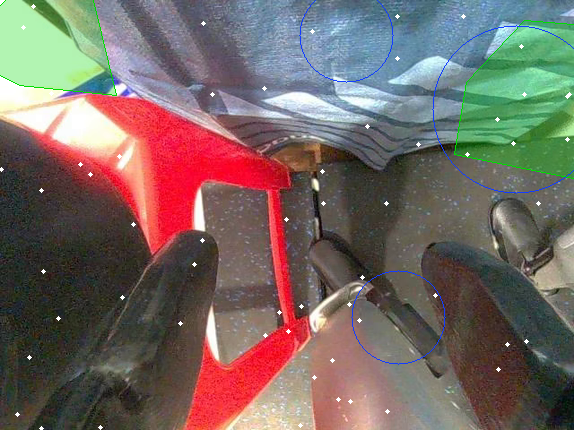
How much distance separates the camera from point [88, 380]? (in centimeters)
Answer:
5.5 centimeters.
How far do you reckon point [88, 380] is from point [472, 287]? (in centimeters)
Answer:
7.3 centimeters.
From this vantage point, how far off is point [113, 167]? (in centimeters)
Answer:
24.1 centimeters.
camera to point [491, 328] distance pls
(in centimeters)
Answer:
6.9 centimeters.
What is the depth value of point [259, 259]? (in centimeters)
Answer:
63.5 centimeters.
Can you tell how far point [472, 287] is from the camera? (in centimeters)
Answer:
7.5 centimeters.
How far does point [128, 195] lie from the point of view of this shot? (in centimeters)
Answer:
23.8 centimeters.
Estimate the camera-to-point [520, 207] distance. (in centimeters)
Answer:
59.4 centimeters.
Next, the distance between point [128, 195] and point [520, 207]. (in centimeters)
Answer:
60.4 centimeters.
